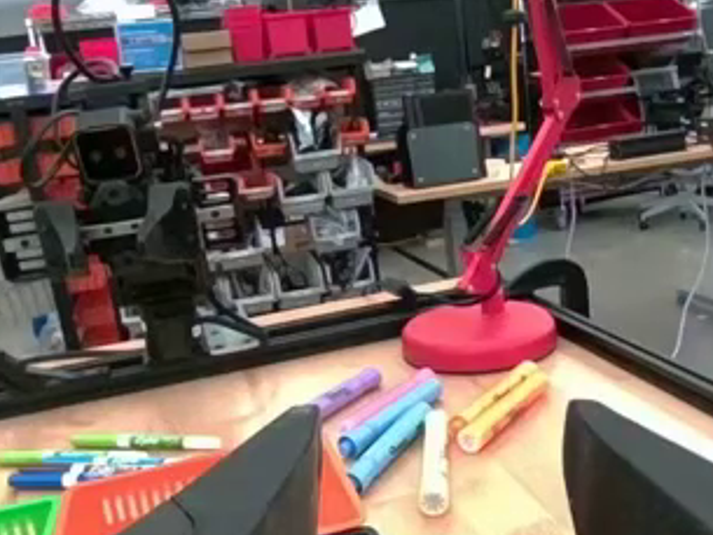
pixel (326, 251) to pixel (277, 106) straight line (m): 0.43
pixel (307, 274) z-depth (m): 2.27
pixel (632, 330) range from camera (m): 2.64
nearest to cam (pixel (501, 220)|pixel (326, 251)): pixel (501, 220)
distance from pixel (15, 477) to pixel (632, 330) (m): 2.42
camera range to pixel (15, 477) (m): 0.55
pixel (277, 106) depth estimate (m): 2.18
